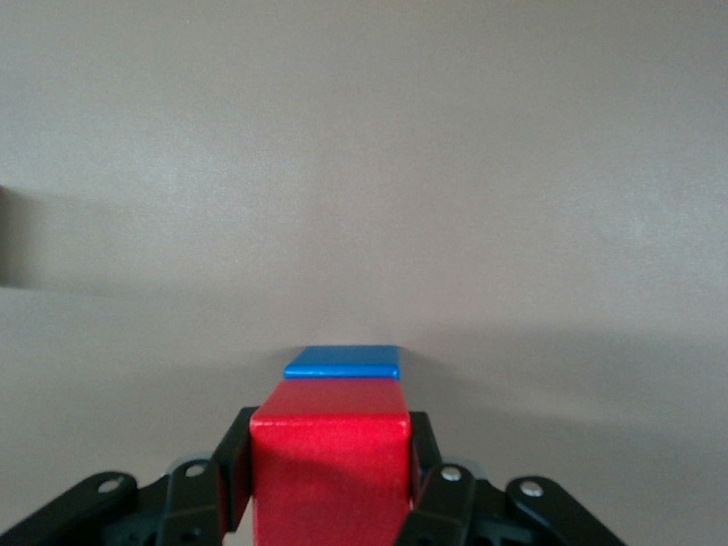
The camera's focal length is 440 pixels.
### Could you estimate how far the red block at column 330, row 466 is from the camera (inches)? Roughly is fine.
about 5 in

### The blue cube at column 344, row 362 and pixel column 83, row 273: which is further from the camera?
pixel column 83, row 273

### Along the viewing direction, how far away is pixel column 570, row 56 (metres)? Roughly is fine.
about 0.22 m

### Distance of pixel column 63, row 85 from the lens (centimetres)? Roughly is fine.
about 24 cm

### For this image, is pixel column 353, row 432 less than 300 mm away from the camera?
yes

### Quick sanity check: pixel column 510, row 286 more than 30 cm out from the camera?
no

